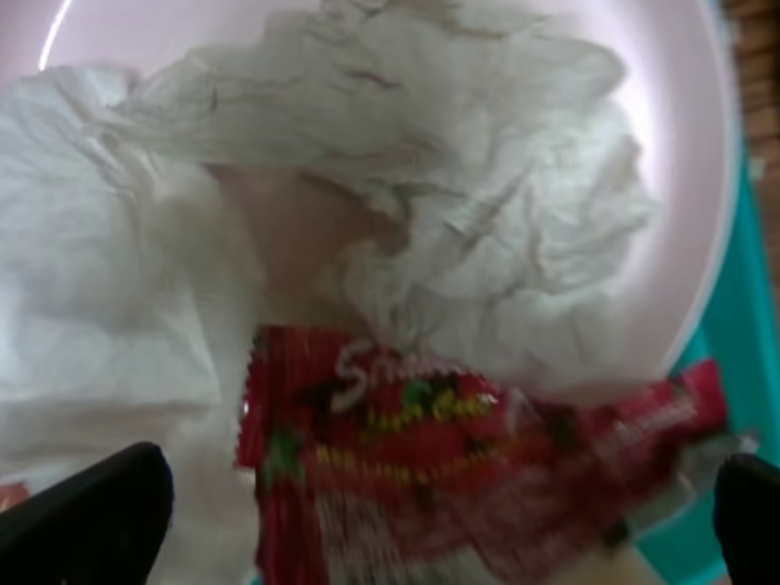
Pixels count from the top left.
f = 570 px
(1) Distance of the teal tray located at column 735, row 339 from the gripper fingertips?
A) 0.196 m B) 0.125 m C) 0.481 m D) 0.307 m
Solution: B)
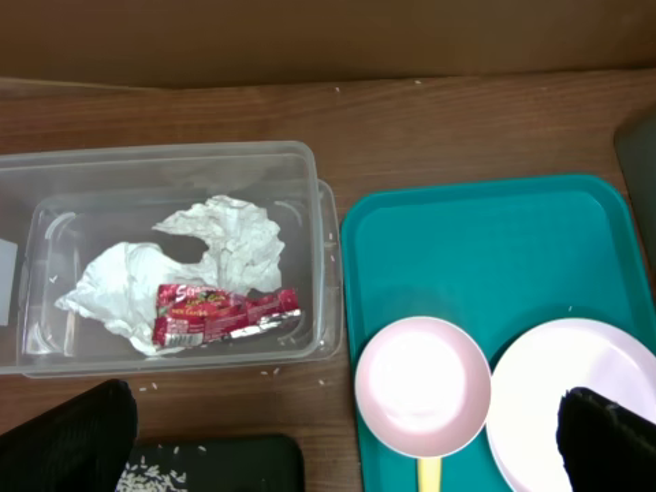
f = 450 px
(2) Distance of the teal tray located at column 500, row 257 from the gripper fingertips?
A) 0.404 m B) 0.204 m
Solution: A)
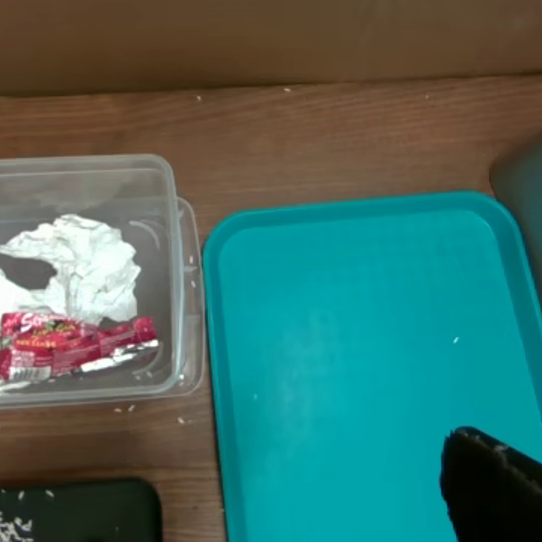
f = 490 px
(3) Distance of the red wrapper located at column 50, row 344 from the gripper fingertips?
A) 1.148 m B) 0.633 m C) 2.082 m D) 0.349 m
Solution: D)
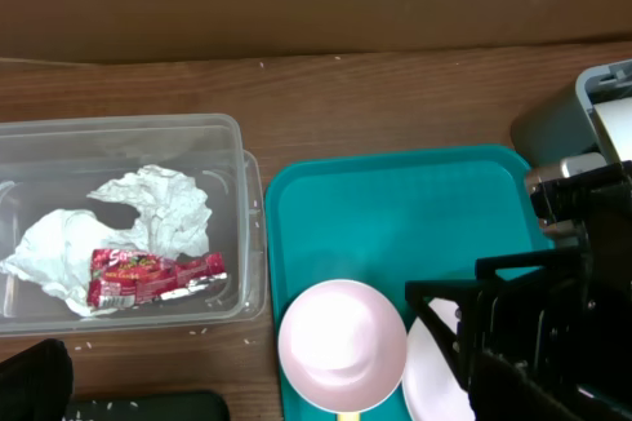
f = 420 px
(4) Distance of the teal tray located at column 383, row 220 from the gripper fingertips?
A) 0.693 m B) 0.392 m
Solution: B)
